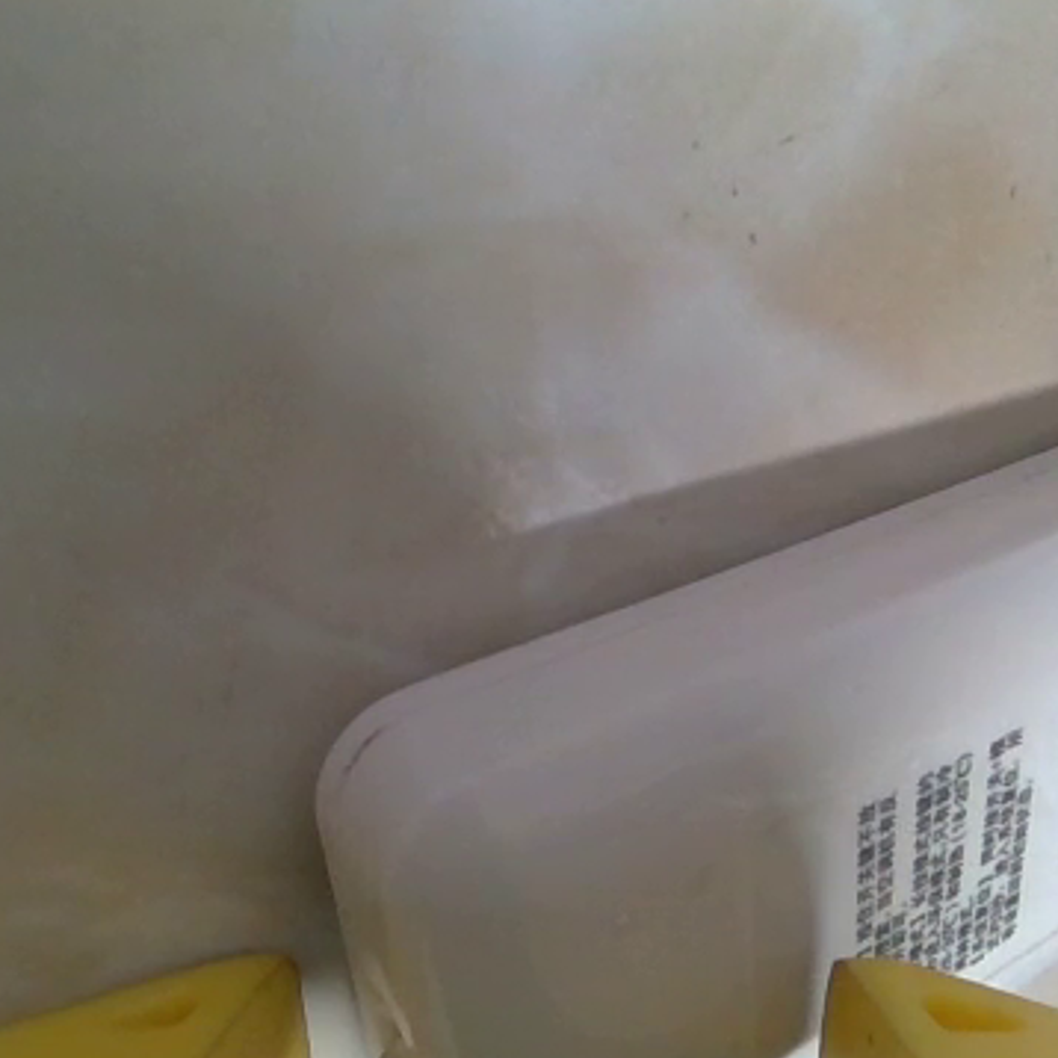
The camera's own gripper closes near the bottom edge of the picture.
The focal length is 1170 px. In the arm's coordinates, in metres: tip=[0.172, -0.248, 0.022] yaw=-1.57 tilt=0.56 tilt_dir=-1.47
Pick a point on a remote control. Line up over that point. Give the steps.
Remote control: at (811, 814)
Where the gripper would land: (563, 1010)
Error right in the picture ≈ 0.016 m
Error up in the picture ≈ 0.018 m
Picture right, in the arm's axes = (cos(yaw), sin(yaw)) = (cos(-1.57), sin(-1.57)) = (0.001, -1.000)
Picture up, in the arm's axes = (-sin(yaw), cos(yaw)) = (1.000, 0.001)
Move = error right × picture right + error up × picture up = 0.016 × (0.001, -1.000) + 0.018 × (1.000, 0.001) = (0.018, -0.016) m
Target = tip + move = (0.172, -0.248) + (0.018, -0.016) = (0.190, -0.264) m
Distance to move = √(0.018² + (-0.016)²) = 0.024 m
Lined up already (within 0.02 m)? 0.024 ≥ 0.02, so no
